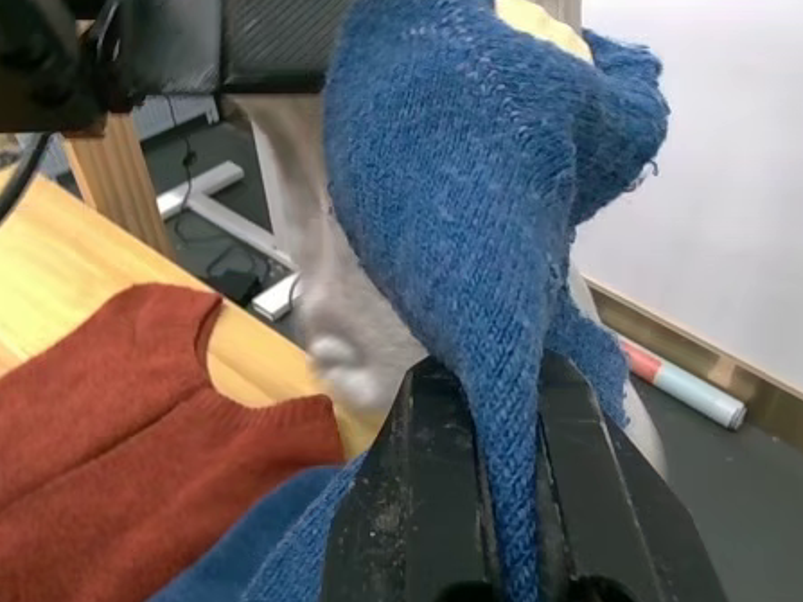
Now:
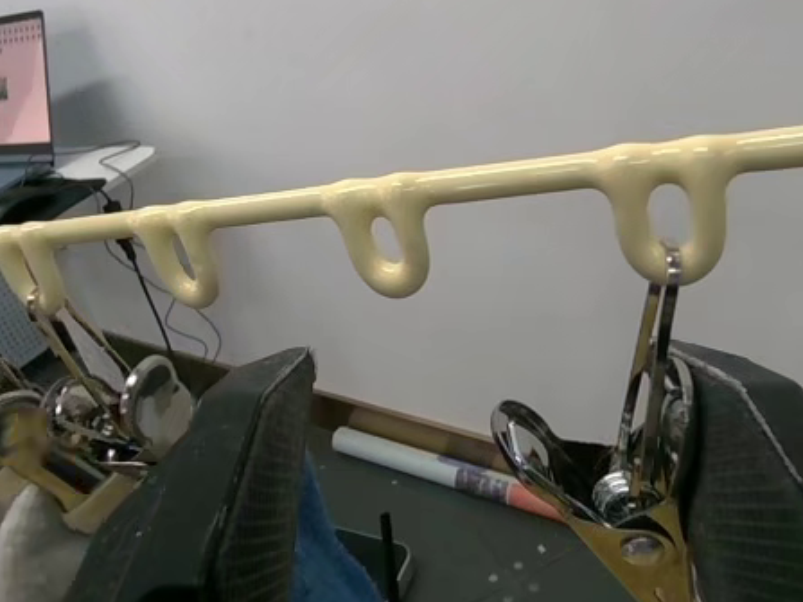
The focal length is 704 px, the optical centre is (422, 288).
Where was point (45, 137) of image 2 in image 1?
out of view
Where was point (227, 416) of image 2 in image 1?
on the gripper
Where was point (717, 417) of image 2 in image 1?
on the gripper
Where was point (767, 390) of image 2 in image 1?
on the gripper
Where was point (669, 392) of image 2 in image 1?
on the gripper
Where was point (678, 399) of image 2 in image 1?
on the gripper
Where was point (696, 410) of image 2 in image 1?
on the gripper
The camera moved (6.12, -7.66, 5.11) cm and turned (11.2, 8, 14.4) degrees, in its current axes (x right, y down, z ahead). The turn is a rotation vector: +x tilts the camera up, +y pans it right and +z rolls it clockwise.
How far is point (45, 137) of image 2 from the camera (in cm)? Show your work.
Same point in image 1: out of view, so can't triangulate
Depth ≈ 114.7 cm
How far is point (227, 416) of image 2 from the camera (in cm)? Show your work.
Same point in image 1: it moves with the camera, so can't triangulate
Depth ≈ 7.9 cm
